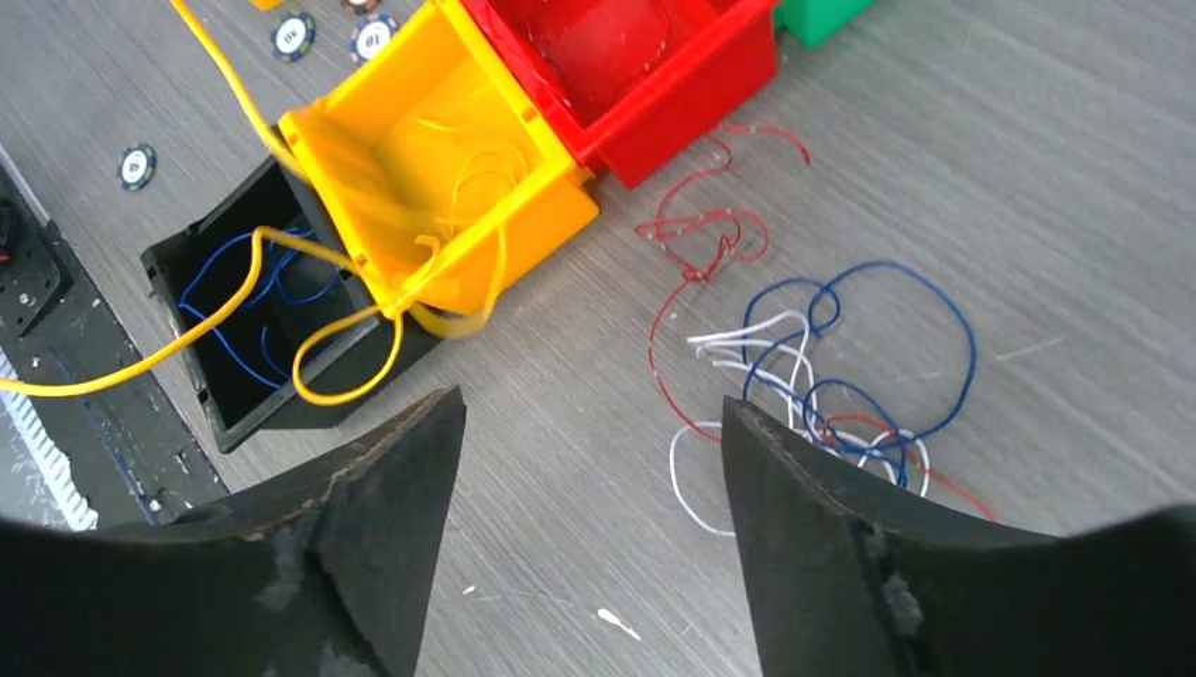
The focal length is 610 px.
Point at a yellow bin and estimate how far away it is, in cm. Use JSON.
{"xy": [433, 158], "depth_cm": 39.4}
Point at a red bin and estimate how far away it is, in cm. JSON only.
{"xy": [674, 81], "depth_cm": 26.7}
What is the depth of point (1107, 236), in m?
0.274
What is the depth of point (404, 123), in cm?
40.5
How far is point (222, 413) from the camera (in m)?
0.325
